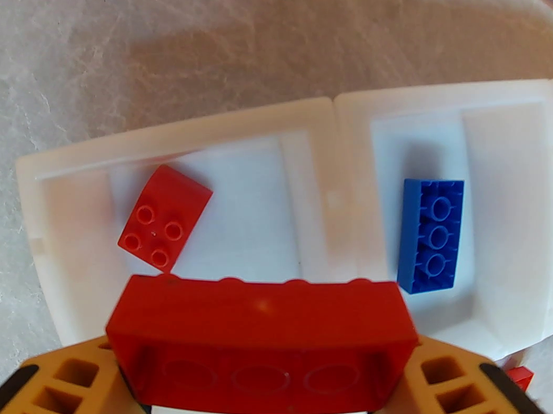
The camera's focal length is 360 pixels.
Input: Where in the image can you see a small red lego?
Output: [162, 216]
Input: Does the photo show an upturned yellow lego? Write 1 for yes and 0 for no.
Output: 0
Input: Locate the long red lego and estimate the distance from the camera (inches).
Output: [261, 323], 2.5 in
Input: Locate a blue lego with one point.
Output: [430, 237]
